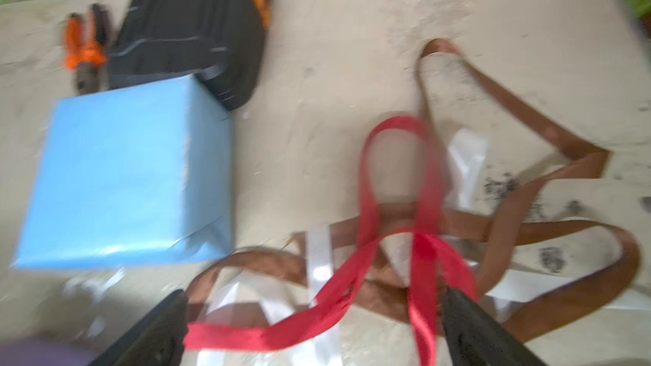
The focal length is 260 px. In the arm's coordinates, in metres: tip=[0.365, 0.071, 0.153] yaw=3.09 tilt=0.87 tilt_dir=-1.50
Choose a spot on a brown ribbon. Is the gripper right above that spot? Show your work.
Brown ribbon: pixel (546, 227)
Where the gripper would land: (337, 286)
Error right in the image ≈ 0.172 m
Error up in the image ≈ 0.043 m
Image right, in the arm's axes = (cos(yaw), sin(yaw)) = (cos(3.09), sin(3.09)) = (-0.999, 0.052)
Image up, in the arm's axes = (-sin(yaw), cos(yaw)) = (-0.052, -0.999)
Move = error right * image right + error up * image up = 0.172 * (-0.999, 0.052) + 0.043 * (-0.052, -0.999) = (-0.174, -0.034) m
Target = tip + move = (0.365, 0.071) + (-0.174, -0.034) = (0.191, 0.037) m
Distance to move = sqrt((-0.174)^2 + (-0.034)^2) = 0.177 m
Lined up (within 0.02 m)? 0.177 >= 0.02, so no
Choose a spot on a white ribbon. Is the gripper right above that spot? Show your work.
White ribbon: pixel (320, 258)
Where the gripper would land: (337, 286)
Error right in the image ≈ -0.016 m
Error up in the image ≈ 0.020 m
Image right, in the arm's axes = (cos(yaw), sin(yaw)) = (cos(3.09), sin(3.09)) = (-0.999, 0.052)
Image up, in the arm's axes = (-sin(yaw), cos(yaw)) = (-0.052, -0.999)
Move = error right * image right + error up * image up = -0.016 * (-0.999, 0.052) + 0.020 * (-0.052, -0.999) = (0.015, -0.021) m
Target = tip + move = (0.365, 0.071) + (0.015, -0.021) = (0.380, 0.050) m
Distance to move = sqrt(0.015^2 + (-0.021)^2) = 0.026 m
Lined up (within 0.02 m)? 0.026 >= 0.02, so no
